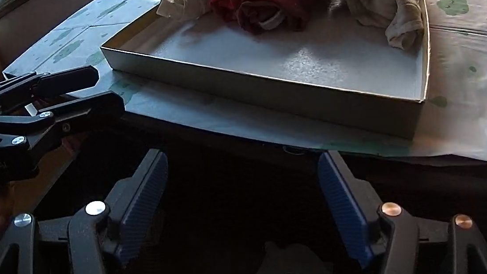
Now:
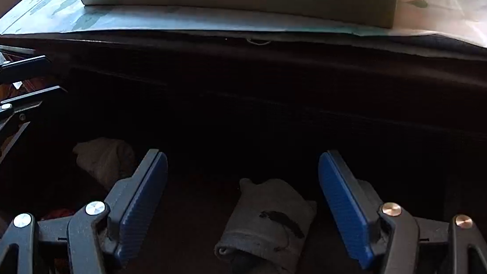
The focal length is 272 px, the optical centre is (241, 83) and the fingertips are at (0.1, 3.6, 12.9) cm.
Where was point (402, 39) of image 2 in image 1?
[420, 159]
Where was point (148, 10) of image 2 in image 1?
[183, 96]
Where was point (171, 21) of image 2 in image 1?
[208, 118]
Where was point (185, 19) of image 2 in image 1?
[221, 117]
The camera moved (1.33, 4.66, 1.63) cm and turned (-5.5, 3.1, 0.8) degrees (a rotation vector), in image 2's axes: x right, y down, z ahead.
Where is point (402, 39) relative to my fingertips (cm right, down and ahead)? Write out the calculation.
In image 1: (420, 159)
Lens distortion: too large to triangulate
Depth by eye ≈ 11.5 cm
Right of the camera ≈ 7.9 cm
Down from the camera ≈ -2.1 cm
Offset = (right, down, depth) − fingertips = (7.9, -2.1, 11.5) − (0.1, 3.6, 12.9) = (7.8, -5.7, -1.4) cm
Is that point where the fingertips would close? no
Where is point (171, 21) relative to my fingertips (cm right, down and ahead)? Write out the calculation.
In image 1: (208, 118)
Lens distortion: small
Without the rotation = (208, 118) rotated by (5.5, -3.1, -0.8) degrees = (194, 92)
Parallax in y = 92 − 21 = 71 px
Pixels from centre = 92 − 83 = 9 px
Depth = (focal length × move down − pixels from centre × move ahead) ÷ parallax = (272 × 4.66 − 9 × 1.63) ÷ 71 = (1267.52 − 14.67) ÷ 71 = 1252.85 ÷ 71 = 17.6 cm
Right of the camera ≈ -4.7 cm
Down from the camera ≈ -4.2 cm
Offset = (right, down, depth) − fingertips = (-4.7, -4.2, 17.6) − (0.1, 3.6, 12.9) = (-4.8, -7.8, 4.7) cm
Is that point where the fingertips would close? no
